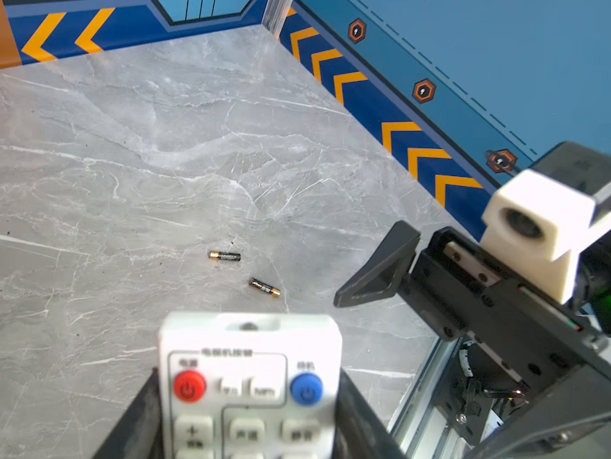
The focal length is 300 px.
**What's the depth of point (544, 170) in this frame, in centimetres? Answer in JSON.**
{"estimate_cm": 17.0}

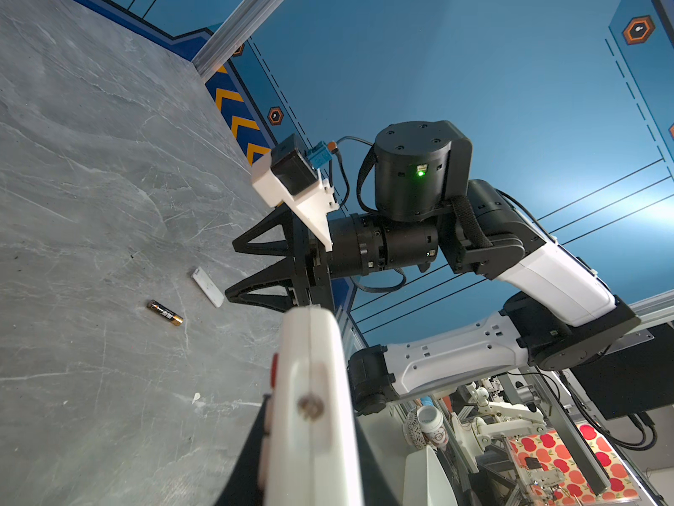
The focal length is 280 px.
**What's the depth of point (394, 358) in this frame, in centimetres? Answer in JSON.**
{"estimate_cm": 48.1}

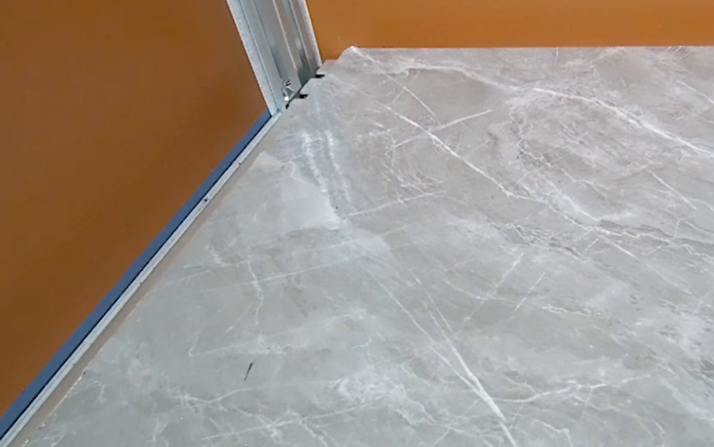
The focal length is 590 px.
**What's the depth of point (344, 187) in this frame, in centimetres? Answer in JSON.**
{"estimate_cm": 34.3}

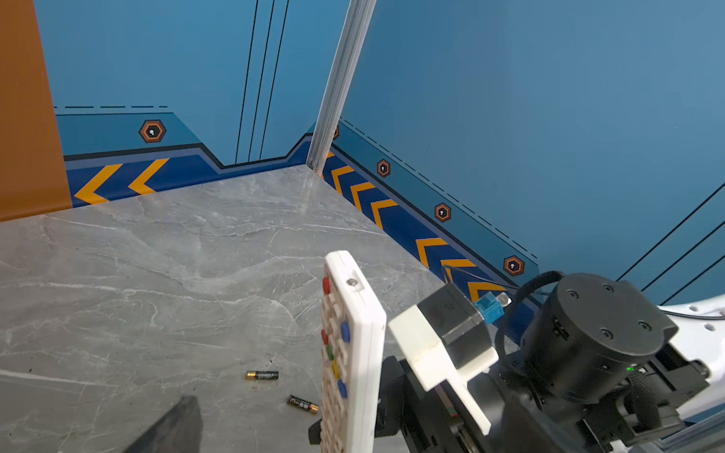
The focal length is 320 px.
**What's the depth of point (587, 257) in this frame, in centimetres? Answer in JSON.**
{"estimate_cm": 63.7}

